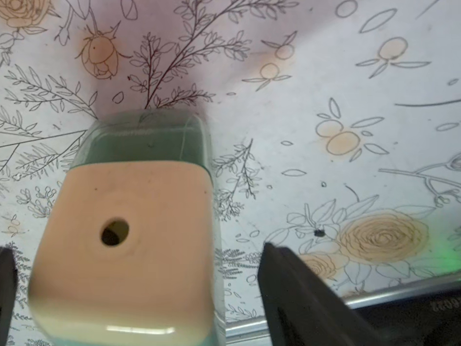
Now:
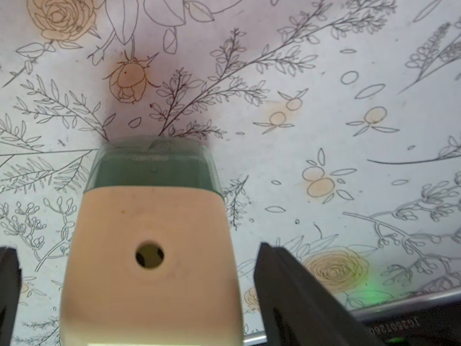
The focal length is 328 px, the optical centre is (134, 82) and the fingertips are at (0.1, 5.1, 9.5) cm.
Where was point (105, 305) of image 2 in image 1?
[70, 285]
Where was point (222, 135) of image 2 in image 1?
[211, 99]
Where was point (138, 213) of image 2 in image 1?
[110, 189]
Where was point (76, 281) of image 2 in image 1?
[45, 262]
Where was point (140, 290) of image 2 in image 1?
[98, 269]
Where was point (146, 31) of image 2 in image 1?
[102, 1]
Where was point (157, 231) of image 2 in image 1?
[126, 207]
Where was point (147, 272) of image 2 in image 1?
[108, 251]
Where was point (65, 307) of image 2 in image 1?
[32, 287]
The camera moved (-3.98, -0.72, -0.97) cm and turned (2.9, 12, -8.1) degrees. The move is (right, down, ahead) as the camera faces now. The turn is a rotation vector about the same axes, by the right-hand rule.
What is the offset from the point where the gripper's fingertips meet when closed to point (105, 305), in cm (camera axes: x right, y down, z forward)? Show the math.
Match in image 1: (70, 285)
Lens distortion: small
Without the rotation = (70, 285) rotated by (-2.9, -12, 8.1) degrees = (-43, 308)
Disparity in x = -43 - 105 = -148 px
Pixels from centre = -43 - 134 = -177 px
Depth = (focal length * move right - pixels from centre * move ahead) / disparity = (328 * (-3.98) - (-177) * (-0.97)) / (-148) = (-1305.44 - 171.69) / (-148) = -1477.13 / (-148) = 10.0 cm
Right of the camera: about -0.9 cm
Down from the camera: about 6.3 cm
Offset = (right, down, depth) - fingertips = (-0.9, 6.3, 10.0) - (0.1, 5.1, 9.5) = (-1.0, 1.2, 0.5) cm
Would the fingertips close on that exact spot? maybe
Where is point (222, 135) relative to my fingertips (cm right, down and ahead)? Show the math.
Match in image 1: (211, 99)
Lens distortion: small
Without the rotation = (211, 99) rotated by (-2.9, -12, 8.1) degrees = (137, 121)
Disparity in x = 137 - 222 = -85 px
Pixels from centre = 137 - 134 = 3 px
Depth = (focal length * move right - pixels from centre * move ahead) / disparity = (328 * (-3.98) - 3 * (-0.97)) / (-85) = (-1305.44 - (-2.91)) / (-85) = -1302.53 / (-85) = 15.3 cm
Right of the camera: about 4.1 cm
Down from the camera: about 2.3 cm
Offset = (right, down, depth) - fingertips = (4.1, 2.3, 15.3) - (0.1, 5.1, 9.5) = (4.0, -2.8, 5.8) cm
Would the fingertips close on that exact spot? no
